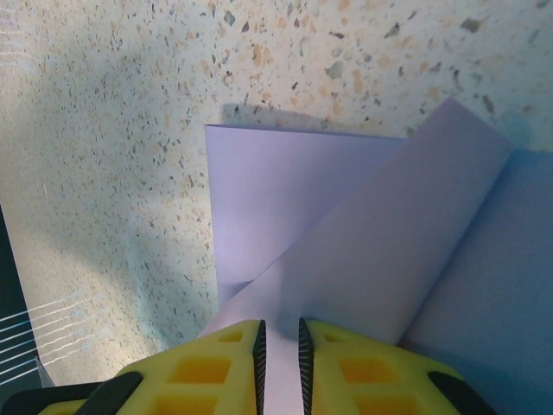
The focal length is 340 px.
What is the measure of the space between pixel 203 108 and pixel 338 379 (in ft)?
0.294

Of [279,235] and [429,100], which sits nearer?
[429,100]

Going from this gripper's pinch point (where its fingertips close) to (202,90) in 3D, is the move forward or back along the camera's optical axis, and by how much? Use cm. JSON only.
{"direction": "forward", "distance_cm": 1.8}

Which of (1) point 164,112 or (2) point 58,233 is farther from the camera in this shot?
(2) point 58,233

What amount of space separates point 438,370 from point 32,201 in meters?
0.407

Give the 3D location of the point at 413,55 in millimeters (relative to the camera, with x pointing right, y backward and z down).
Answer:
(26, -63, -29)

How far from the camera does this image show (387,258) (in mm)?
70

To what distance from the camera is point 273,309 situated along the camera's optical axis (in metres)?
0.095

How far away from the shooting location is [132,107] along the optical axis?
0.148m

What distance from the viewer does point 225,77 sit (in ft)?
0.332

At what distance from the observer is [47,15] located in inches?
7.90

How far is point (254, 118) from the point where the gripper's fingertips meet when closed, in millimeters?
61

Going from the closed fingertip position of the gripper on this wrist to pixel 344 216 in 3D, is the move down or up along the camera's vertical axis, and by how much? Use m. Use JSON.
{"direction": "up", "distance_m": 0.033}

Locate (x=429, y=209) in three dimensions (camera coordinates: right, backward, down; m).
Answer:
(0.029, -0.063, 0.000)

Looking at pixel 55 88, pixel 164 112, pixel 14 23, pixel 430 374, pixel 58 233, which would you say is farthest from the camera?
pixel 58 233

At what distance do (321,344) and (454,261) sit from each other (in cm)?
3.2

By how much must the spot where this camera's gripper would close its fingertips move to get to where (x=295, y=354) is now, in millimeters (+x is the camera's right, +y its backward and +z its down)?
(4, -3, 6)

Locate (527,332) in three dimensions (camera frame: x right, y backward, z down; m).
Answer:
(0.043, -0.057, 0.021)

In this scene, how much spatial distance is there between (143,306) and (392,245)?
0.159 m

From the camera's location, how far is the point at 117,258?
0.656 ft

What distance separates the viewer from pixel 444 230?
6.2 cm

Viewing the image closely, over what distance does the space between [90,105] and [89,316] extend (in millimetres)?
182

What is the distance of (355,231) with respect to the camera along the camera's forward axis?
74mm

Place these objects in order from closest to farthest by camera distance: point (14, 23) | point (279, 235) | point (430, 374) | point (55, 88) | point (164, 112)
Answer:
point (430, 374), point (279, 235), point (164, 112), point (55, 88), point (14, 23)

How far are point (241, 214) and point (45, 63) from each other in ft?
0.708

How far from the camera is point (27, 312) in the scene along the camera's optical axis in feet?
1.984

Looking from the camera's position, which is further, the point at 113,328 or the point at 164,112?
the point at 113,328
